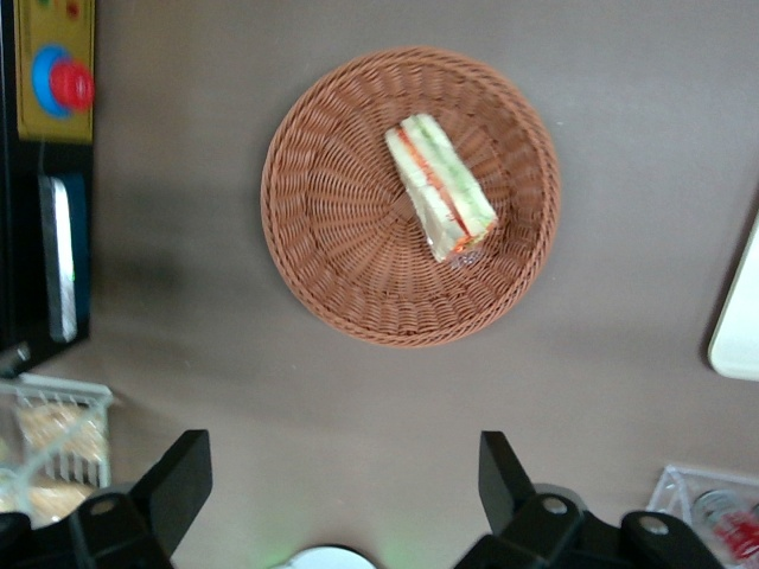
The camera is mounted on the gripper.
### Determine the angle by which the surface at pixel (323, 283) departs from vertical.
36 deg

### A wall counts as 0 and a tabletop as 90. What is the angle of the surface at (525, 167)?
30 deg

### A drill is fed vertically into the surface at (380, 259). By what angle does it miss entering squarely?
4 deg

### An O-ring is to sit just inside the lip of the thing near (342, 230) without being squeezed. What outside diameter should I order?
28 cm

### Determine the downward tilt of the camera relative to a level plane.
73 deg

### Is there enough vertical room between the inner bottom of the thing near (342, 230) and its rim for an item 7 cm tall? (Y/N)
N

